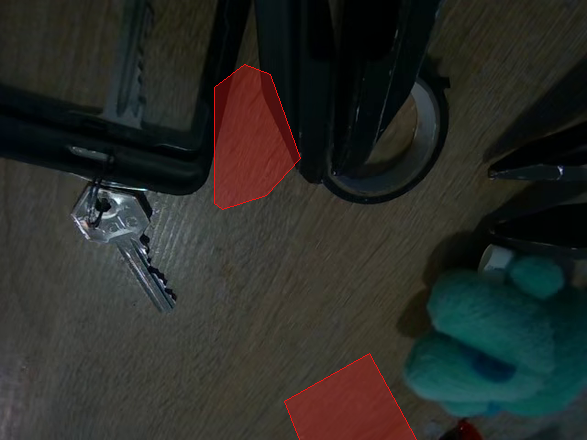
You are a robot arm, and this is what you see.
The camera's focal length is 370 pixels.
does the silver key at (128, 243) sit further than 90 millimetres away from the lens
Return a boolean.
True
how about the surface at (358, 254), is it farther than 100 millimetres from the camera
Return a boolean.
True
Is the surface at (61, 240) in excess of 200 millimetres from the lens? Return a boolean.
False
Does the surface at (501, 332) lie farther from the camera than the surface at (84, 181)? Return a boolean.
True
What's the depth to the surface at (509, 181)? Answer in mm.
~155 millimetres
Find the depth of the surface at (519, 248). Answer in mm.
~154 millimetres
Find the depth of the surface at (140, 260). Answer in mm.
~141 millimetres
